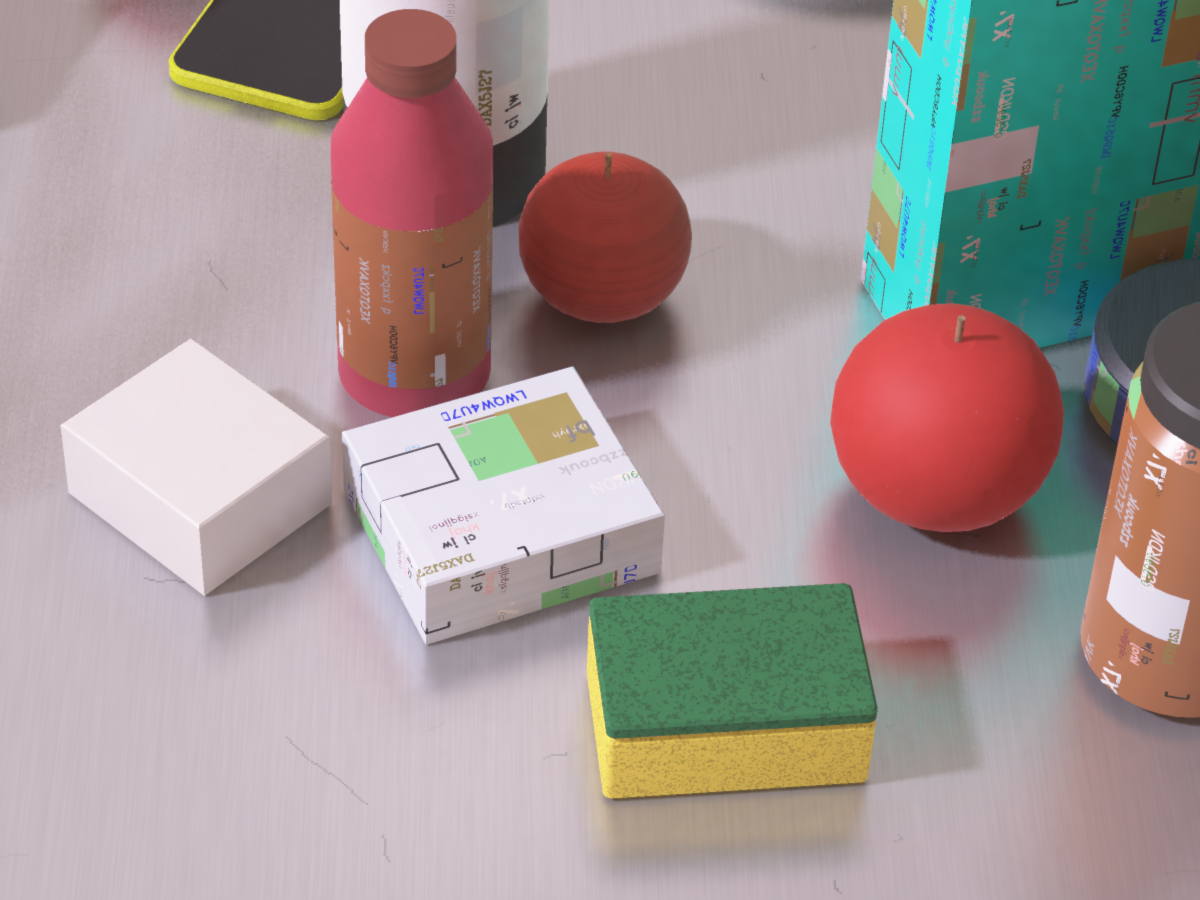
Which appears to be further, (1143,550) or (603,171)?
(603,171)

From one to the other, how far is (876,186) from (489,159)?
0.515ft

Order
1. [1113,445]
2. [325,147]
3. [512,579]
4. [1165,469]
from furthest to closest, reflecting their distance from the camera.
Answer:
[325,147]
[1113,445]
[512,579]
[1165,469]

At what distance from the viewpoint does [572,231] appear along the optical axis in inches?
45.96

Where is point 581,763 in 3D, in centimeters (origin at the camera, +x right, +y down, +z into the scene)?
(-0.6, 10.0, 106.3)

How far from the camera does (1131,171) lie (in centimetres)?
115.4

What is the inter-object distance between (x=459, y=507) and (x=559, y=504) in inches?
1.30

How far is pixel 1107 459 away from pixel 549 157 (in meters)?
0.25

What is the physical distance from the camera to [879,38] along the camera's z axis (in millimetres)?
1327

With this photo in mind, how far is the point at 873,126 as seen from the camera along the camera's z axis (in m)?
1.29

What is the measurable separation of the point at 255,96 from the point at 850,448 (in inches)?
12.08

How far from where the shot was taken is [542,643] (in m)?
1.10

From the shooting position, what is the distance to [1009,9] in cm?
107.9

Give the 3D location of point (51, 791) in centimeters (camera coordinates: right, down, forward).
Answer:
(-17.3, 10.8, 104.8)

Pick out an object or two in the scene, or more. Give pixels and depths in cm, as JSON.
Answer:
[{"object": "sponge", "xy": [729, 690], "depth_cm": 103.8}, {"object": "bottle", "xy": [412, 223], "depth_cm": 110.3}]

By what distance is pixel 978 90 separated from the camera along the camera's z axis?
1.10 metres

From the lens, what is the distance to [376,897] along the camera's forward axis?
1.02 metres

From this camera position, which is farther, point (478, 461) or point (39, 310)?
point (39, 310)
